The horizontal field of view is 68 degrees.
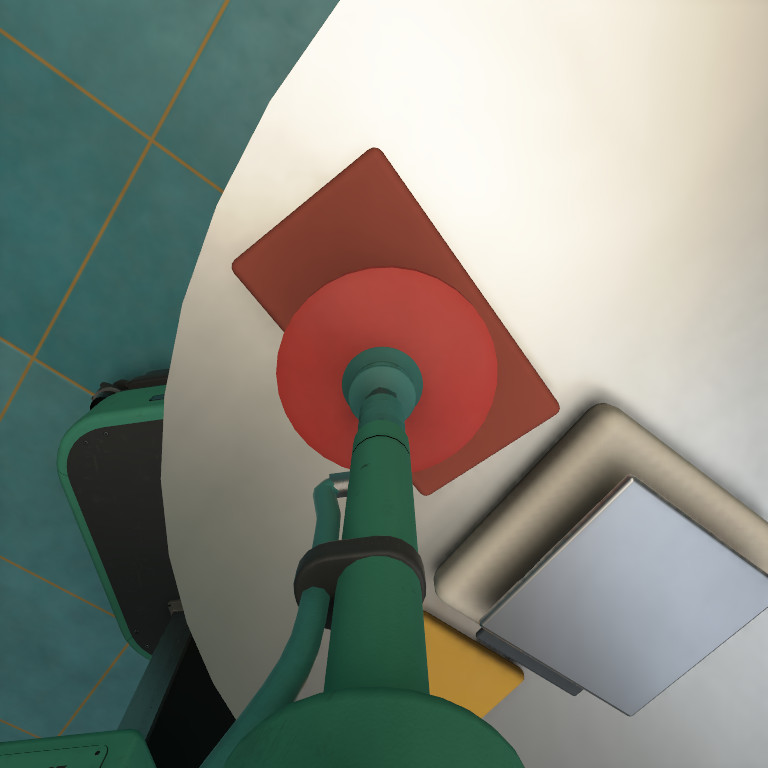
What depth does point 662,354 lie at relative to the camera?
33.7 cm

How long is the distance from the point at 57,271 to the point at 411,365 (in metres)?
1.08

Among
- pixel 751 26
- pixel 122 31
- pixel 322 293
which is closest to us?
pixel 322 293

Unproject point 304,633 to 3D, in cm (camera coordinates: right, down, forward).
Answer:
(-1.5, 4.7, 10.7)

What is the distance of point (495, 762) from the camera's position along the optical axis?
0.07 meters

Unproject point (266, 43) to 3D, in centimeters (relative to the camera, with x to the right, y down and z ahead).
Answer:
(-19.5, -56.4, 93.8)

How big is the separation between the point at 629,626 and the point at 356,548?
29.4 cm

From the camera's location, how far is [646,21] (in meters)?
0.28

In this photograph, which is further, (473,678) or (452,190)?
(473,678)

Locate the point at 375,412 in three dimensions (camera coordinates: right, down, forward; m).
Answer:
(-0.003, 0.009, 0.189)

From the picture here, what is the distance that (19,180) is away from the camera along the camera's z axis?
101.6cm

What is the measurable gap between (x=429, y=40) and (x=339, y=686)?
29.0cm

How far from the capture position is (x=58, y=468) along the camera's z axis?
3.061 feet

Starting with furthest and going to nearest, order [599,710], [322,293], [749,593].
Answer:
[599,710] → [749,593] → [322,293]

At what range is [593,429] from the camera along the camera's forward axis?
32.8 centimetres

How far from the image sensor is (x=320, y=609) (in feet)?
0.37

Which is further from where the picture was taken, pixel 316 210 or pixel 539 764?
pixel 539 764

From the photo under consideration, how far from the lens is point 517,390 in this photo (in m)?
0.32

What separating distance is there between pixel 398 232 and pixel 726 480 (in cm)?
26.8

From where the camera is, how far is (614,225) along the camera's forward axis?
0.31 metres

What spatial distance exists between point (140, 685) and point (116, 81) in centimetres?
98.2

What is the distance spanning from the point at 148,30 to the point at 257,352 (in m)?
0.88

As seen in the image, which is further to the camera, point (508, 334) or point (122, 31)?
point (122, 31)
